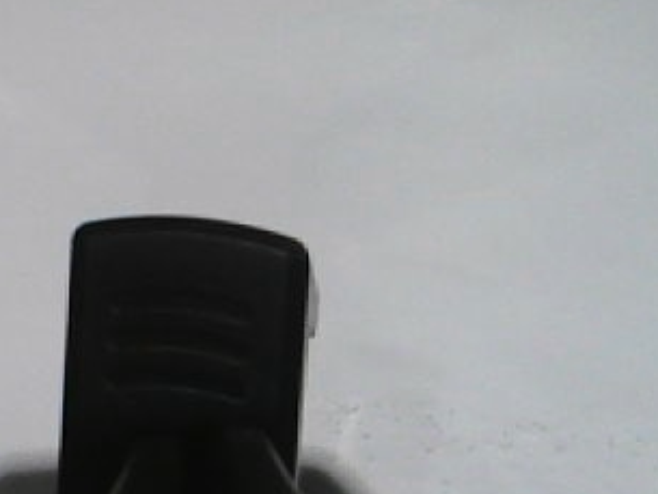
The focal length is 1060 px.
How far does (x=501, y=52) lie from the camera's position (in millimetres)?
247

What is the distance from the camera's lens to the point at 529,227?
0.233 m

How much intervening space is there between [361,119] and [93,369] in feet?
0.383

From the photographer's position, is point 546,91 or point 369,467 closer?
point 369,467

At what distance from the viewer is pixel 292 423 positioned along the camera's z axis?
0.142 metres

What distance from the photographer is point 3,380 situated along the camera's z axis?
0.233 metres

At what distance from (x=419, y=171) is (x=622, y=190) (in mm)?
42

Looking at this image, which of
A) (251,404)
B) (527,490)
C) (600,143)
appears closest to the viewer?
(251,404)

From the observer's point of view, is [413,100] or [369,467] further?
[413,100]

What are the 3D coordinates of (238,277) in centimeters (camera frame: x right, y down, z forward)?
(-1.2, 0.4, 14.1)

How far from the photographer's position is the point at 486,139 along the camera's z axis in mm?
240

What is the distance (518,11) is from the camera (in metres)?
0.250

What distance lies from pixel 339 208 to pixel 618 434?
73 mm

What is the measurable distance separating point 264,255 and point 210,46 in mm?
124

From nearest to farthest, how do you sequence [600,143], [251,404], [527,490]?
[251,404] < [527,490] < [600,143]

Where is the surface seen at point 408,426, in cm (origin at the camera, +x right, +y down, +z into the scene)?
(1.6, 3.7, 22.3)

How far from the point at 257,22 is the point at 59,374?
9.5 centimetres

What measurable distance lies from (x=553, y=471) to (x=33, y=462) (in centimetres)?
10.9

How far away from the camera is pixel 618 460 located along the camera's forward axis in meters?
0.218

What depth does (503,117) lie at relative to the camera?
9.51 inches

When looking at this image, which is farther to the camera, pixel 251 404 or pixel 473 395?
pixel 473 395

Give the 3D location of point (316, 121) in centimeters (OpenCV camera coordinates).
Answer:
(-0.3, -2.8, 24.4)

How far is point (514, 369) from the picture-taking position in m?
0.225
